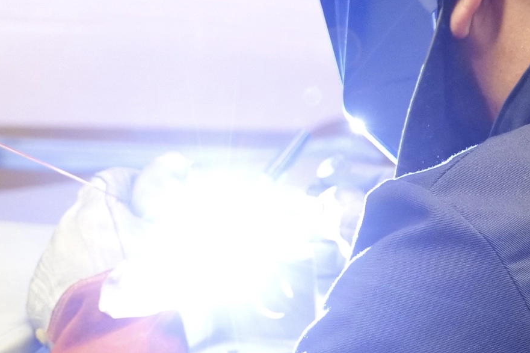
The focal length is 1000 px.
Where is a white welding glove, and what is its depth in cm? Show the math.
Pixel: (100, 237)
Endpoints: (30, 323), (172, 153)
Size in pixels = √((172 - 30)² + (323 - 153)²) = 222 px
Physical size ≈ 13.6 cm
Distance = focal length · physical size / size in pixels = 1000 · 13.6 / 222 = 61.3 cm
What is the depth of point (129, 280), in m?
0.57
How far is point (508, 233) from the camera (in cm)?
34.9
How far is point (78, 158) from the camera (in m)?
0.80
